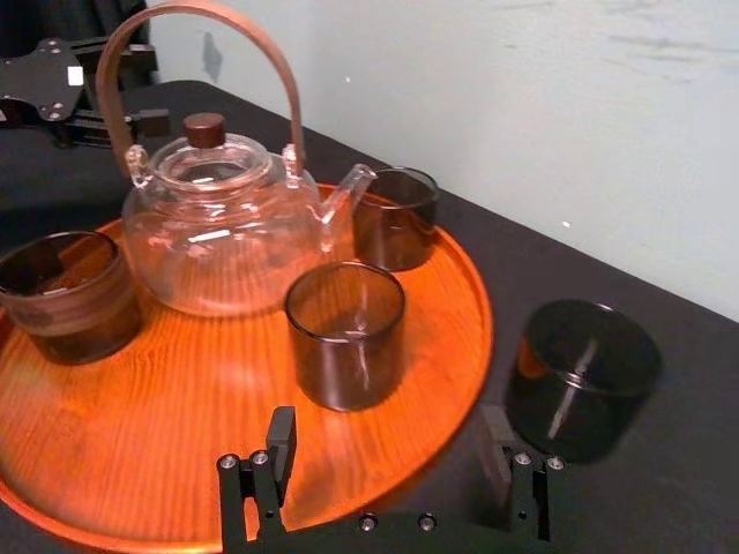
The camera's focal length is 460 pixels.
Tell me which of the spot at pixel (32, 461) and the spot at pixel (716, 222) is more distant from the lens.
(1) the spot at pixel (716, 222)
(2) the spot at pixel (32, 461)
1
Tell me which of the spot at pixel (23, 114) and the round wooden tray @ (198, 428) is more distant from the lens.
(1) the round wooden tray @ (198, 428)
(2) the spot at pixel (23, 114)
2
Tell me which of the spot at pixel (554, 91) and the spot at pixel (200, 166) is more distant from the lens.
(1) the spot at pixel (200, 166)
(2) the spot at pixel (554, 91)
2
